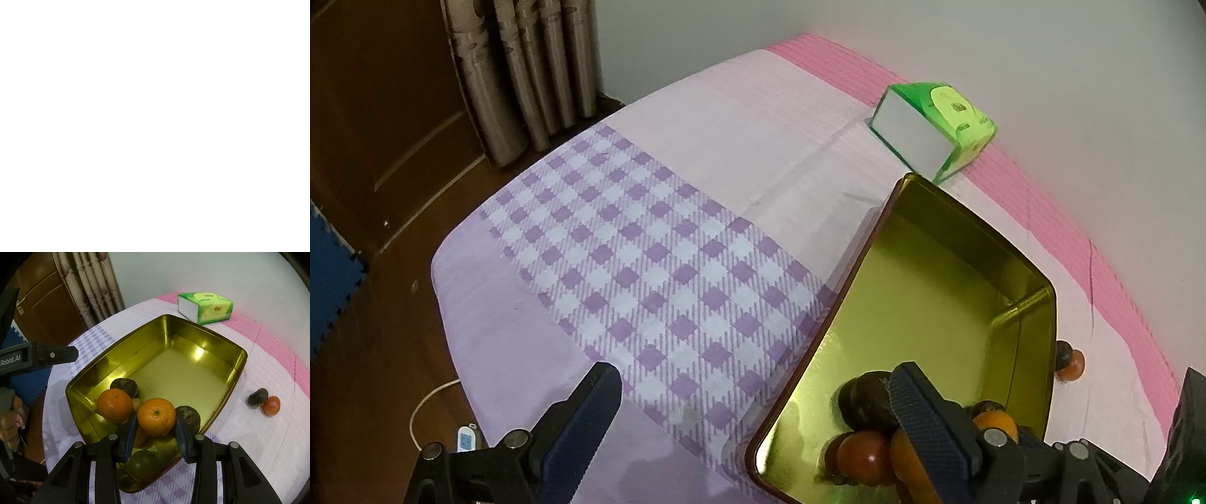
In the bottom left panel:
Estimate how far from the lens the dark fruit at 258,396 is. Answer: Its depth is about 123 millimetres.
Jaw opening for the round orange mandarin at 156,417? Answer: 36 millimetres wide.
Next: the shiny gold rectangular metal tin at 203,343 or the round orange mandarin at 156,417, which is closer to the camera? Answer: The round orange mandarin is closest.
